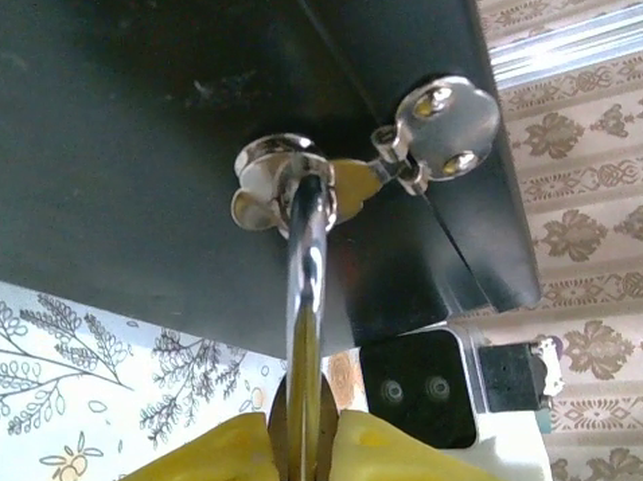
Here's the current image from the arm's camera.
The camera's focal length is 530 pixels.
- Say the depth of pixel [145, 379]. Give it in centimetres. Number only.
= 16.0
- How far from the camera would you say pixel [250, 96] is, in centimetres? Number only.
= 6.8
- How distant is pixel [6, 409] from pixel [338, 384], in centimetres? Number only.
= 20.5
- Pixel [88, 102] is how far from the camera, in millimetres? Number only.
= 66
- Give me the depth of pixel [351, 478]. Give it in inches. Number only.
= 2.7
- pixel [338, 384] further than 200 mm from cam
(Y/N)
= Y
